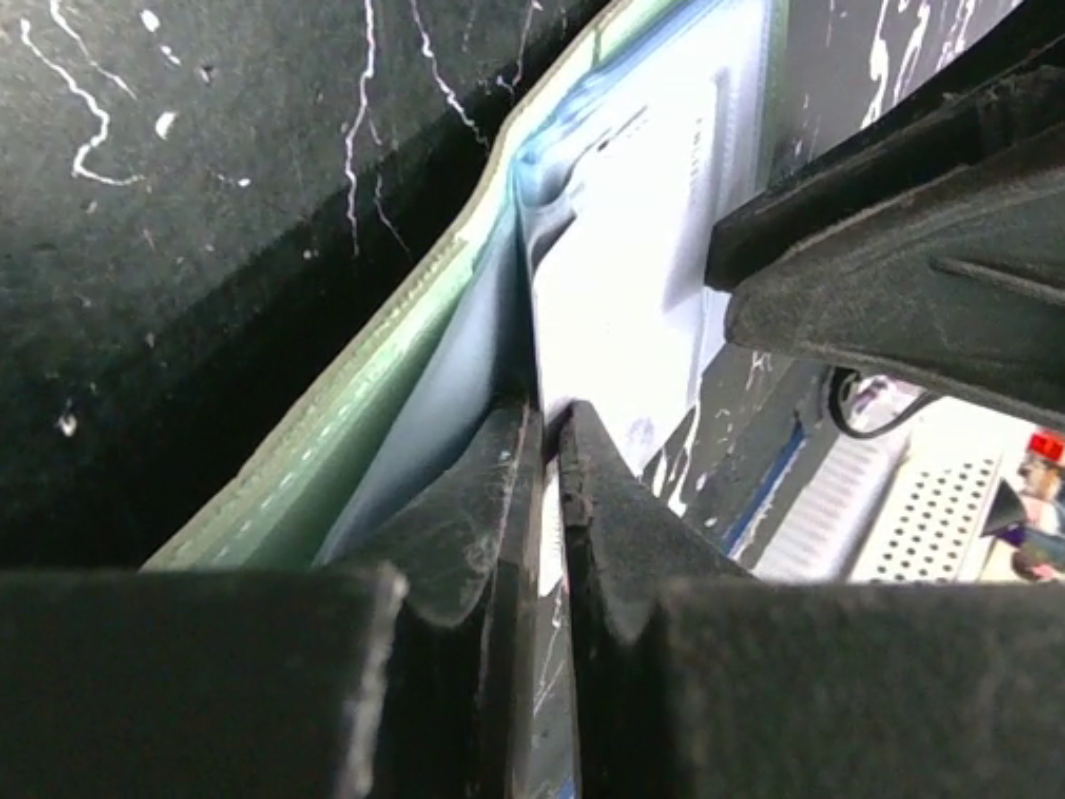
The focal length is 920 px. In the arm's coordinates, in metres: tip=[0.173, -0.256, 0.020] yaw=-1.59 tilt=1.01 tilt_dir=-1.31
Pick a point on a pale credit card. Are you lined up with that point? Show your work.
Pale credit card: at (633, 273)
Where the gripper would land, going straight down: (504, 390)
Gap right in the image ≈ 0.023 m
Gap up in the image ≈ 0.015 m
Image right, in the arm's axes = (cos(yaw), sin(yaw)) = (cos(-1.59), sin(-1.59)) = (-0.019, -1.000)
Image up, in the arm's axes = (-sin(yaw), cos(yaw)) = (1.000, -0.019)
Move = gap right * image right + gap up * image up = 0.023 * (-0.019, -1.000) + 0.015 * (1.000, -0.019) = (0.015, -0.023) m
New position = tip + move = (0.173, -0.256) + (0.015, -0.023) = (0.188, -0.279) m
Length of the move = sqrt(0.015^2 + (-0.023)^2) = 0.027 m
Lined up (within 0.02 m)? 0.027 >= 0.02, so no
